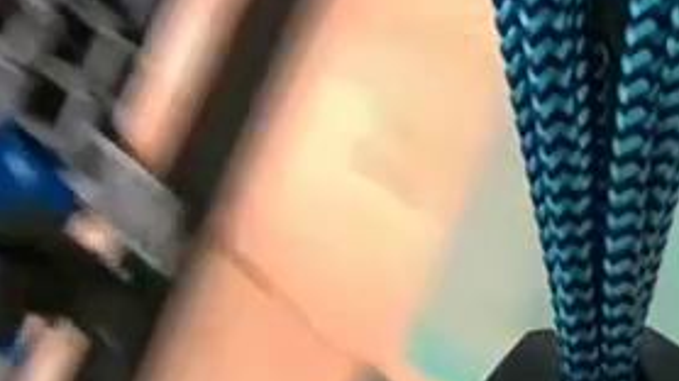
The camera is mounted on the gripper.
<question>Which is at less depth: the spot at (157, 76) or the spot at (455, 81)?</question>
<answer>spot at (455, 81)</answer>
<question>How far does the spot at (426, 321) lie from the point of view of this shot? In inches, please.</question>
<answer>15.6</answer>
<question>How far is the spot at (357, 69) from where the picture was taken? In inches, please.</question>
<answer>19.4</answer>
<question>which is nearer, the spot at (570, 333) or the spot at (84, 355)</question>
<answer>spot at (570, 333)</answer>
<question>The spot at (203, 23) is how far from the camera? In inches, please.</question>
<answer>23.9</answer>
